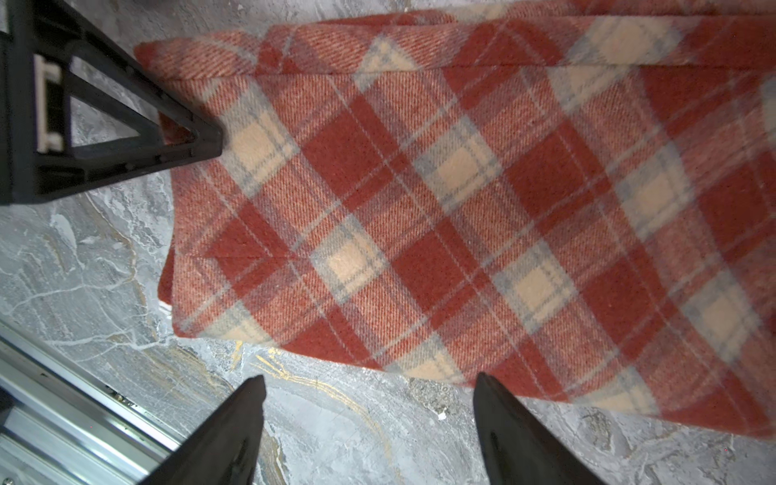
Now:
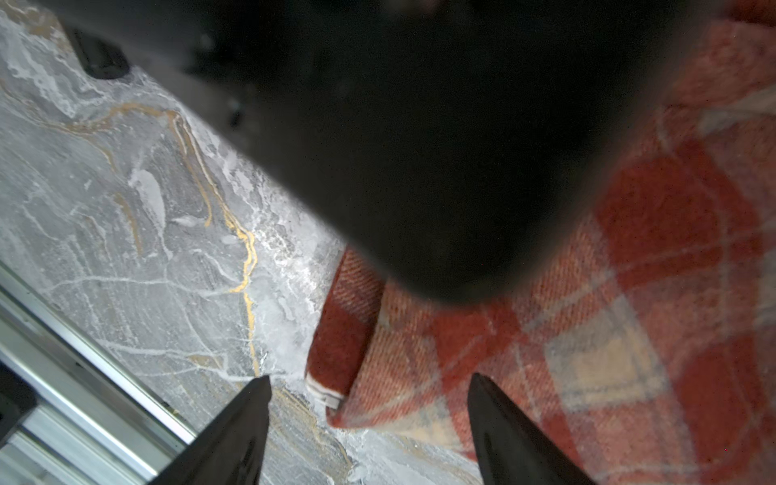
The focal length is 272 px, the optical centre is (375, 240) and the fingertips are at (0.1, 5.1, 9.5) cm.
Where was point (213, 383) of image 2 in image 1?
[128, 354]
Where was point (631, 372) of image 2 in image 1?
[362, 260]
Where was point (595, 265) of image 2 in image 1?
[326, 198]
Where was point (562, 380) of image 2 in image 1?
[329, 280]
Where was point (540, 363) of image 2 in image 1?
[312, 272]
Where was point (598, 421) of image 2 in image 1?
[359, 305]
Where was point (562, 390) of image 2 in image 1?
[331, 288]
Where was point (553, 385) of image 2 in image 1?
[325, 286]
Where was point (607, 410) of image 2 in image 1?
[360, 293]
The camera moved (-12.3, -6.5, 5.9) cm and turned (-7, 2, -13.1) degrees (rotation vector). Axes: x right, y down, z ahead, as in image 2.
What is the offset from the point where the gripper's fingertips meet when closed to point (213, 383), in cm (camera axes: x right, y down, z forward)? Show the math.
Same point in image 1: (128, 354)
Lens distortion: small
Without the rotation = (128, 354) rotated by (7, -2, 13.1) degrees = (102, 261)
Disparity in y = 261 − 383 = -122 px
Pixels from centre = 261 − 240 = 21 px
Depth = (focal length × move down − pixels from centre × move ahead) ÷ disparity = (272 × (-6.5) − 21 × 5.9) ÷ (-122) = (-1768 − 123.9) ÷ (-122) = -1891.9 ÷ (-122) = 15.5 cm
Right of the camera ≈ -9.3 cm
Down from the camera ≈ 7.6 cm
Offset = (right, down, depth) − fingertips = (-9.3, 7.6, 15.5) − (0.1, 5.1, 9.5) = (-9.4, 2.5, 6.0) cm
Would the fingertips close on that exact spot? no
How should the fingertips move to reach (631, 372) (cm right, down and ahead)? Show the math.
Same point in image 1: (362, 260)
Lens distortion: small
Without the rotation = (362, 260) rotated by (7, -2, 13.1) degrees = (352, 222)
Disparity in x = 352 − 631 = -279 px
Pixels from centre = 352 − 375 = -23 px
Depth = (focal length × move right − pixels from centre × move ahead) ÷ disparity = (272 × (-12.3) − (-23) × 5.9) ÷ (-279) = (-3345.6 − (-135.7)) ÷ (-279) = -3209.9 ÷ (-279) = 11.5 cm
Right of the camera ≈ 10.9 cm
Down from the camera ≈ 5.2 cm
Offset = (right, down, depth) − fingertips = (10.9, 5.2, 11.5) − (0.1, 5.1, 9.5) = (10.8, 0.1, 2.0) cm
Would the fingertips close on that exact spot? no
